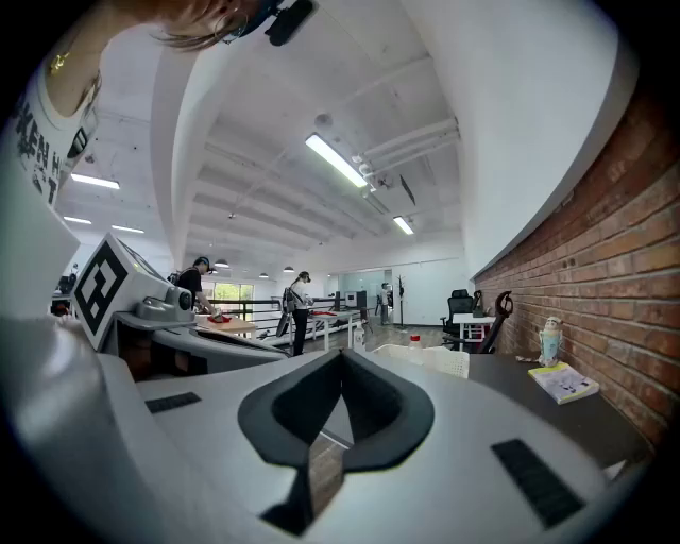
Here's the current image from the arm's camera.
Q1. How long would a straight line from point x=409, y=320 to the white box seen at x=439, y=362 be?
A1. about 4.96 m

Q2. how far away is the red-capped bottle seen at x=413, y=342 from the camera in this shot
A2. about 0.50 m

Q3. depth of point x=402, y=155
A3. about 1.76 m

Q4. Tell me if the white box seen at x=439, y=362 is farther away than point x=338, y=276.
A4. nope

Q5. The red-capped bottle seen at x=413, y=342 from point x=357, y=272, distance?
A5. about 5.41 m

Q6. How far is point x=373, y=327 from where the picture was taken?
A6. about 5.21 m

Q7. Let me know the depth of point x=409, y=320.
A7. about 4.94 m

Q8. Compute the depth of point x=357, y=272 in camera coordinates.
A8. about 5.90 m

